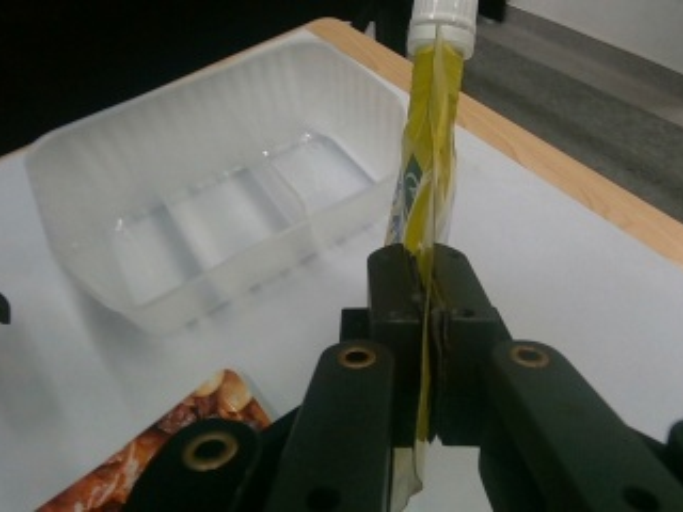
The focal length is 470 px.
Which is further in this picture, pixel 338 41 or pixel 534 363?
pixel 338 41

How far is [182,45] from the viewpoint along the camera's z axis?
1.332m

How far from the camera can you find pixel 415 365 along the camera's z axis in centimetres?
8.2

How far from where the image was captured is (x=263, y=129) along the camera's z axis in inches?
16.27

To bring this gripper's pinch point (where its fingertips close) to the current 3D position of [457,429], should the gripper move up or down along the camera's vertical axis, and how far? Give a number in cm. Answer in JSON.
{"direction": "down", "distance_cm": 2.4}

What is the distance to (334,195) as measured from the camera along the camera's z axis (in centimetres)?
39.9

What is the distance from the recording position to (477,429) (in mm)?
79

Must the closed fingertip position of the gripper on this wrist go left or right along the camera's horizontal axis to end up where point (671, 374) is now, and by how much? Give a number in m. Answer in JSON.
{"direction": "right", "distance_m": 0.194}

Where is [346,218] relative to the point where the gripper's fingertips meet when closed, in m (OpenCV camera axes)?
(-0.012, -0.034, 0.235)

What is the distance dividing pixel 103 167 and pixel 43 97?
1044 millimetres

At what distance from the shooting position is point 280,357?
12.48 inches

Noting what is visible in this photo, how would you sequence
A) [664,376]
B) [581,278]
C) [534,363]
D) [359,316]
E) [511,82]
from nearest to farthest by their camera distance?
[534,363], [359,316], [664,376], [581,278], [511,82]

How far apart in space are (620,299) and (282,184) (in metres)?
0.281

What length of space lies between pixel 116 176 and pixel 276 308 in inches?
6.52

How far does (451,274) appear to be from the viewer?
0.302ft

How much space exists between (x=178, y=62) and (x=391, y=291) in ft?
4.800

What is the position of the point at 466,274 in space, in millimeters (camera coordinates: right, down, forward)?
(25, 4, 92)

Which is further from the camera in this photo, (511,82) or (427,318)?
(511,82)

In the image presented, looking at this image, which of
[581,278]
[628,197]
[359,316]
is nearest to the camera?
[359,316]

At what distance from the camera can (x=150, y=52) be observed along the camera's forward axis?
1.281 metres

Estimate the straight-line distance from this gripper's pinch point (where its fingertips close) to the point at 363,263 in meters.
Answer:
0.243

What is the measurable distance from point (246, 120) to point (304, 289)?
15.9 cm

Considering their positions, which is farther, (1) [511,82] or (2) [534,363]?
(1) [511,82]

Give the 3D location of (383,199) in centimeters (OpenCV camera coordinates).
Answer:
(3.2, -4.3, 35.4)

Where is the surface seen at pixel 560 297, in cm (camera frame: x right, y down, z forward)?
(15.7, 3.0, 32.1)

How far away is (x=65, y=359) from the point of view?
0.330 m

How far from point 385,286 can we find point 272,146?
14.19 inches
